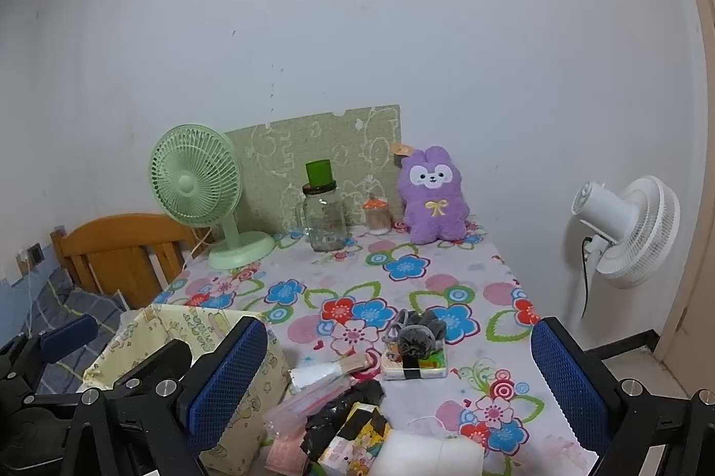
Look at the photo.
Relative to where the clutter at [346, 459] is, is the purple plush farther from the lens or closer to it?
A) closer B) farther
B

Left or right: which way does the white floor fan travel to reach the purple plush in this shot?
A) right B) left
B

Relative to the white floor fan, is the clutter on the left or the right in the image?
A) right B) left
B

How does the white floor fan compare with the clutter in distance from the camera? Select farther or closer.
A) closer B) farther
B

Does the purple plush measure under 30 cm across?
A) No B) Yes
B

In the image, is the clutter up or down from the purple plush?
A) down B) up
A

Starting from the clutter, which way in the image do you go to reach the white floor fan: up or down?
A) up B) down
A

